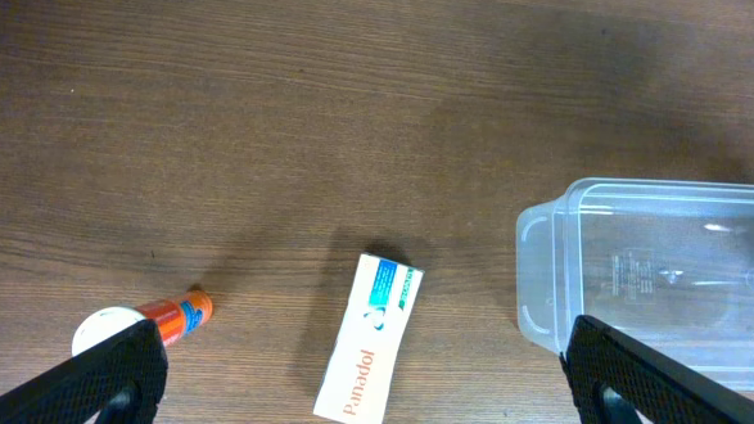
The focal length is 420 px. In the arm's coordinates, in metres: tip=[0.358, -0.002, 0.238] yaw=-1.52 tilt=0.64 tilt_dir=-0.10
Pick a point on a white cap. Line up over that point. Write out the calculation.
White cap: at (107, 321)
Spot straight below the gripper: (333, 287)
Error right in the picture ~ -0.108 m
Error up in the picture ~ -0.010 m
Picture right, in the arm's axes = (cos(yaw), sin(yaw)) = (cos(-1.52), sin(-1.52)) = (0.051, -0.999)
Picture up, in the arm's axes = (-sin(yaw), cos(yaw)) = (0.999, 0.051)
Move = error right * picture right + error up * picture up = -0.108 * (0.051, -0.999) + (-0.010) * (0.999, 0.051) = (-0.015, 0.107) m
Target = tip + move = (0.358, -0.002) + (-0.015, 0.107) = (0.343, 0.105) m
Distance to move = sqrt((-0.015)**2 + 0.107**2) = 0.108 m
Lined up already (within 0.02 m)? 0.108 >= 0.02, so no
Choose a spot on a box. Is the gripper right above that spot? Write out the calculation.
Box: at (352, 396)
Spot straight below the gripper: (333, 287)
Error right in the picture ~ 0.015 m
Error up in the picture ~ -0.076 m
Picture right, in the arm's axes = (cos(yaw), sin(yaw)) = (cos(-1.52), sin(-1.52)) = (0.051, -0.999)
Picture up, in the arm's axes = (-sin(yaw), cos(yaw)) = (0.999, 0.051)
Move = error right * picture right + error up * picture up = 0.015 * (0.051, -0.999) + (-0.076) * (0.999, 0.051) = (-0.075, -0.019) m
Target = tip + move = (0.358, -0.002) + (-0.075, -0.019) = (0.283, -0.021) m
Distance to move = sqrt((-0.075)**2 + (-0.019)**2) = 0.077 m
Lined up (within 0.02 m)? 0.077 >= 0.02, so no
